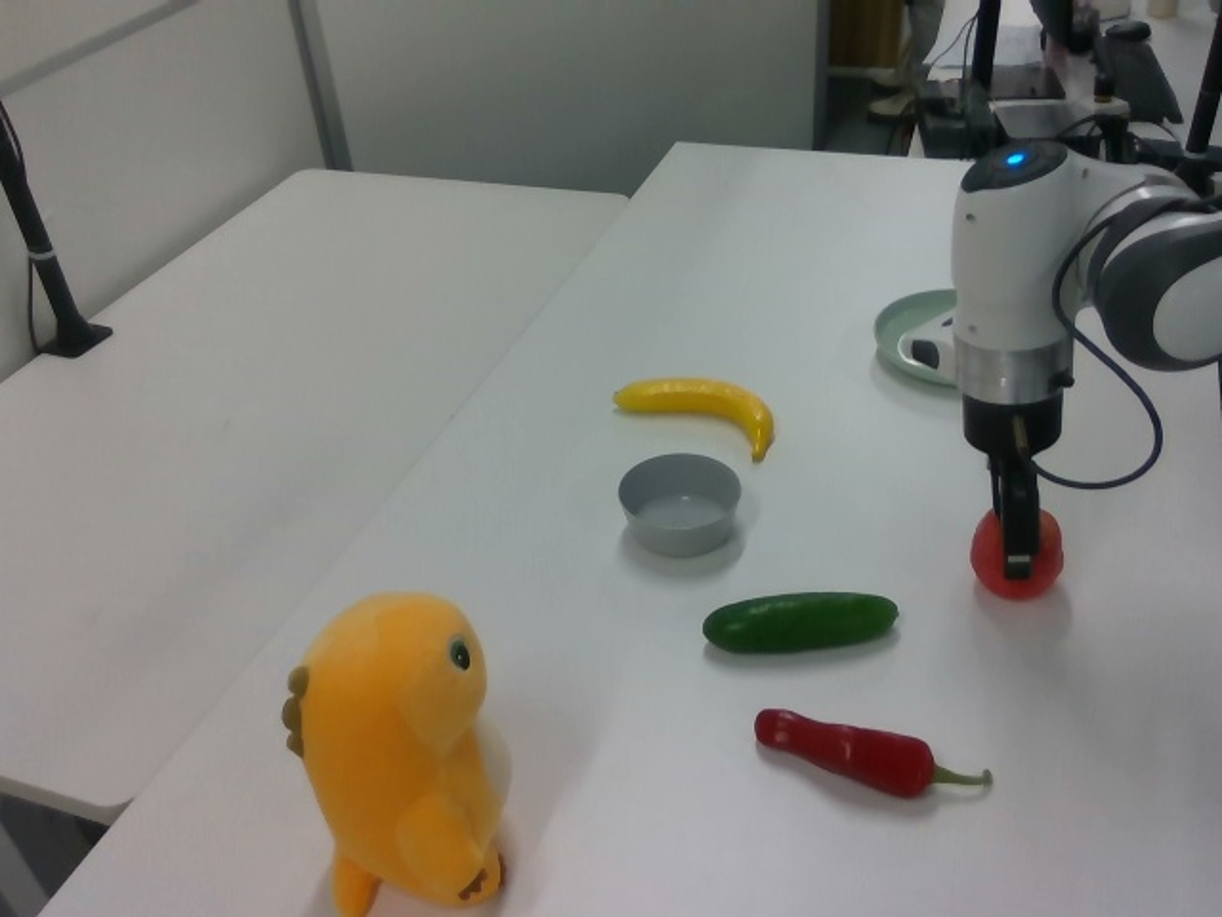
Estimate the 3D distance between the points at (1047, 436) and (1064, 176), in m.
0.21
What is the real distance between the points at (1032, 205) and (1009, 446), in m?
0.20
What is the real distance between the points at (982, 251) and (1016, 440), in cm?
16.5
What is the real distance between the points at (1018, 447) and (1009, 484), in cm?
3.3
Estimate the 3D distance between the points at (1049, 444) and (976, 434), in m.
0.06
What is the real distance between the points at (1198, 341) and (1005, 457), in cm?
19.8
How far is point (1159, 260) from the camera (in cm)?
73.8
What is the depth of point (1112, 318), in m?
0.77
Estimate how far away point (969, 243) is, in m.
0.83
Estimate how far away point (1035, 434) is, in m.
0.90
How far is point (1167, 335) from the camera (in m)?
0.75
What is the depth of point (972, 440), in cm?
93.2
